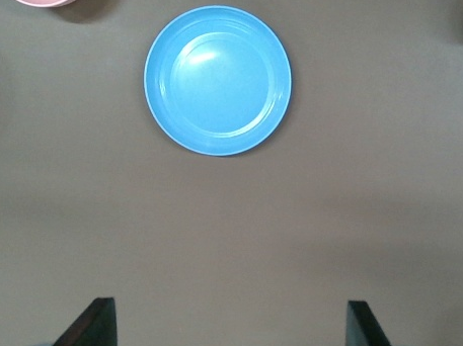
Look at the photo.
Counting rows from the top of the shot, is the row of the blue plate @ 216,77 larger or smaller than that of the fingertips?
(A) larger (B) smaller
(B)
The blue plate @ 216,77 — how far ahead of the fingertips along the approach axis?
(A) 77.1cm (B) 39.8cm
(B)
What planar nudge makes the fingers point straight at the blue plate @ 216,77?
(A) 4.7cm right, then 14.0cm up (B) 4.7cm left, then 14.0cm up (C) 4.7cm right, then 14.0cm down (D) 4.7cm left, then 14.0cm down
(B)
